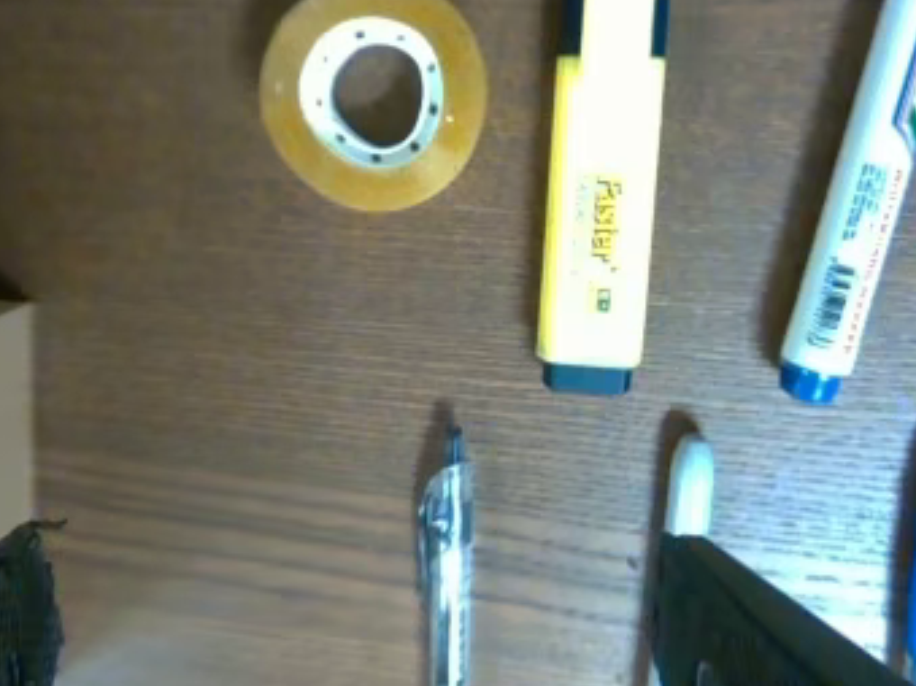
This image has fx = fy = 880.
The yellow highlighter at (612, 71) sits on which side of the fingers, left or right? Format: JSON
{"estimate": "right"}
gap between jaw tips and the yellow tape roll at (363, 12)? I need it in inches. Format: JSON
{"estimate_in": 5.8}
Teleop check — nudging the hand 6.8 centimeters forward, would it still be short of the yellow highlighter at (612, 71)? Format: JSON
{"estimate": true}
